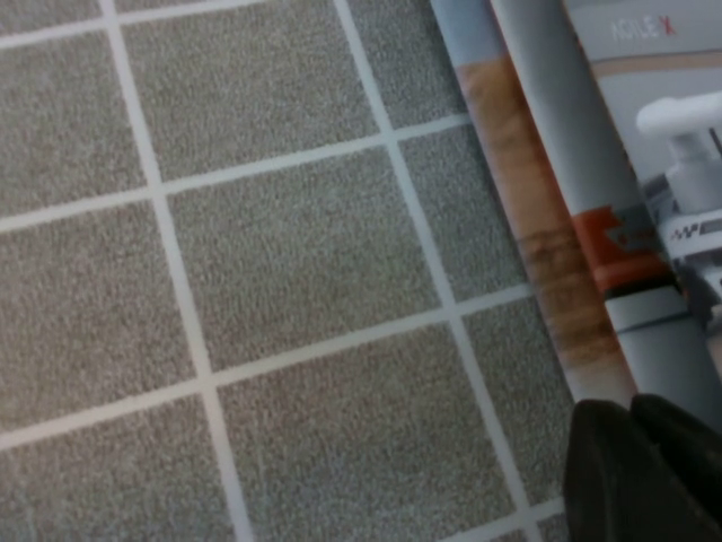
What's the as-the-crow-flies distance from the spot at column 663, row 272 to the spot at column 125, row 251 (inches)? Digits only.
3.9
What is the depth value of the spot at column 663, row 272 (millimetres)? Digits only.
123
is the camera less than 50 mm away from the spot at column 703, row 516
no
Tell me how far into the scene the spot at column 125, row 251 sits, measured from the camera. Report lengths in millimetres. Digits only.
128
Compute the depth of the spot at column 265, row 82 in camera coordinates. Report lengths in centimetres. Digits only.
14.2
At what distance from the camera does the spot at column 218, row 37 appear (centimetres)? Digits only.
14.4
